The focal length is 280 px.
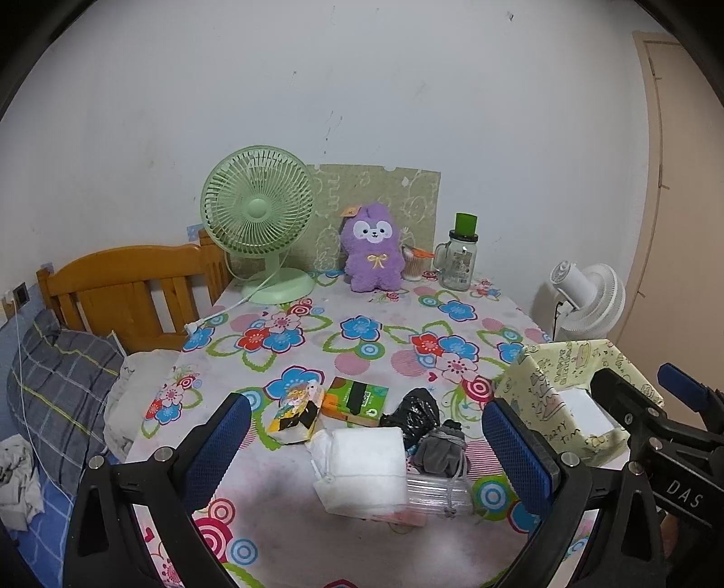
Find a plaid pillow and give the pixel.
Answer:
(59,388)

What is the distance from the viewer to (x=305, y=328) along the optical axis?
503 millimetres

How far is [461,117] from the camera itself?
57.8cm

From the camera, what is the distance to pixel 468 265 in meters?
0.642

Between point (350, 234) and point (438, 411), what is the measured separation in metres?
0.467

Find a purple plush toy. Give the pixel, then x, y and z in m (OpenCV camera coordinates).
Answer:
[373, 253], at (0.018, -0.143, 0.621)

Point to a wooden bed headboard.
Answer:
(121, 289)

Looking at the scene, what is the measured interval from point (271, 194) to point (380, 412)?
1.292ft

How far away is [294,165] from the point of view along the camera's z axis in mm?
432

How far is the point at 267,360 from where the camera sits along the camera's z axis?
41.6cm

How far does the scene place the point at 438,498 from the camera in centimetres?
21.8

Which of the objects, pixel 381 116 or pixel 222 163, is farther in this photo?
pixel 381 116

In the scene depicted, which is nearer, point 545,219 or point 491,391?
point 491,391

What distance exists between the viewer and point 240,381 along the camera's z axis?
1.220 ft

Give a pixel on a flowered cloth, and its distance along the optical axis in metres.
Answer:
[316, 334], 0.487 metres

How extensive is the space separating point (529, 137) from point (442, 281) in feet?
1.819

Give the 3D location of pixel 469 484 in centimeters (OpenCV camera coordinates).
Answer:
(11.2, 18.0, 24.4)

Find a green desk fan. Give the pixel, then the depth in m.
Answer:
(260, 225), 0.455 m

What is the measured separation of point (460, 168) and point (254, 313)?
64.1cm

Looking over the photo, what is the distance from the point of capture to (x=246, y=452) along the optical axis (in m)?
0.271

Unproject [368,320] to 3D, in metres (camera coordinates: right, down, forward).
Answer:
(0.006, 0.008, 0.531)
